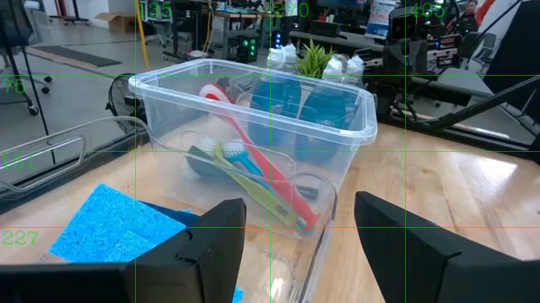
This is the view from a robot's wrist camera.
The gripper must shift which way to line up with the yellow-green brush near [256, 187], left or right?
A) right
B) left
B
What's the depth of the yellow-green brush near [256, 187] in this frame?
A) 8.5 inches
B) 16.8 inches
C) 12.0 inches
C
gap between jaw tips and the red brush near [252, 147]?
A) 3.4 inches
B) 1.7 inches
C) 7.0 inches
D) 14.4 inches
C
